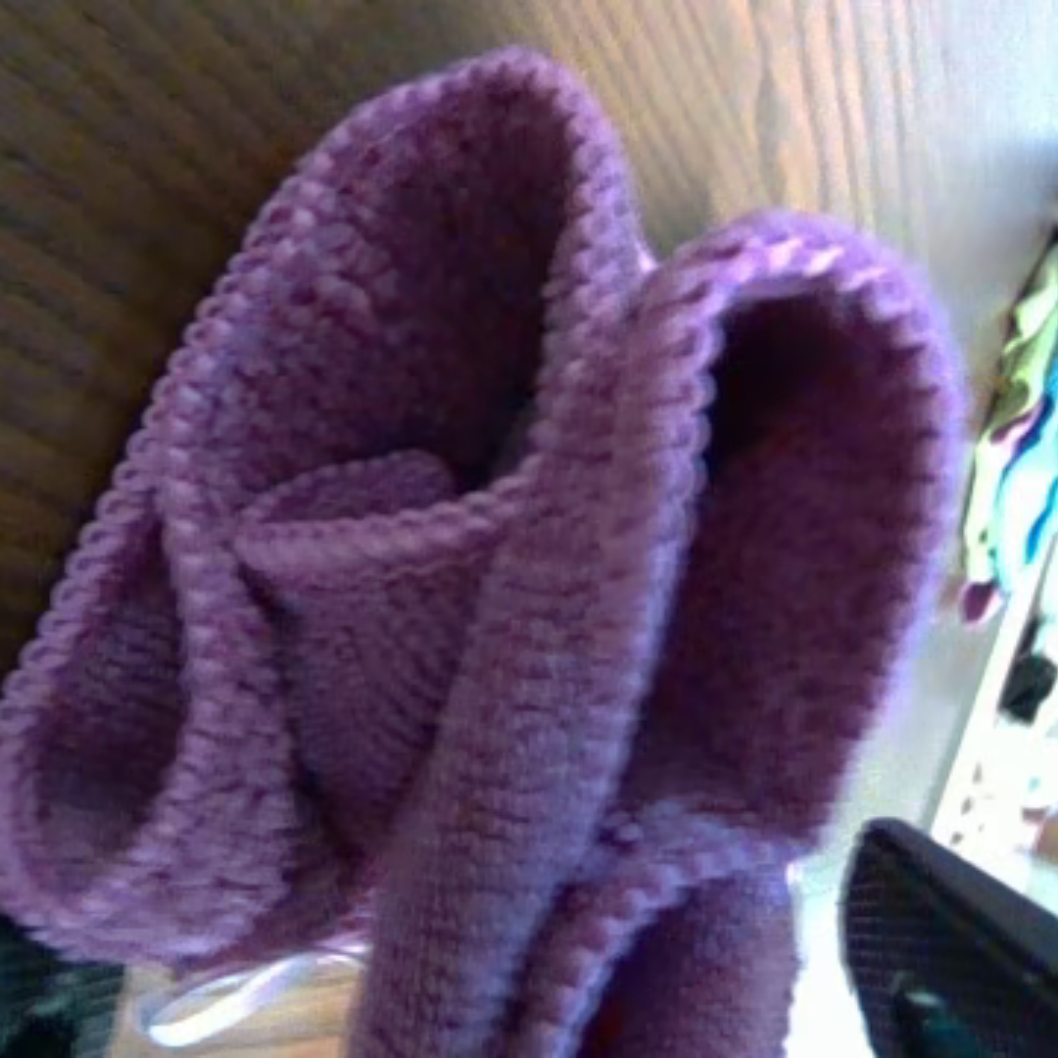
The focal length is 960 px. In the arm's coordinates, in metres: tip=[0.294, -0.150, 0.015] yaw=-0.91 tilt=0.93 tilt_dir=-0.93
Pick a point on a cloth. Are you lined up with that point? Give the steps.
Cloth: at (389, 650)
Going straight down, the gripper lands at: (457, 868)
Offset right in the image ≈ -0.008 m
Offset up in the image ≈ 0.030 m
Image right, in the arm's axes = (cos(yaw), sin(yaw)) = (cos(-0.91), sin(-0.91)) = (0.614, -0.790)
Image up, in the arm's axes = (-sin(yaw), cos(yaw)) = (0.790, 0.614)
Move = offset right · image right + offset up · image up = -0.008 · (0.614, -0.790) + 0.030 · (0.790, 0.614) = (0.019, 0.025) m
Target = tip + move = (0.294, -0.150) + (0.019, 0.025) = (0.313, -0.125) m
Distance to move = √(0.019² + 0.025²) = 0.031 m
Lined up (within 0.02 m)? 0.031 ≥ 0.02, so no
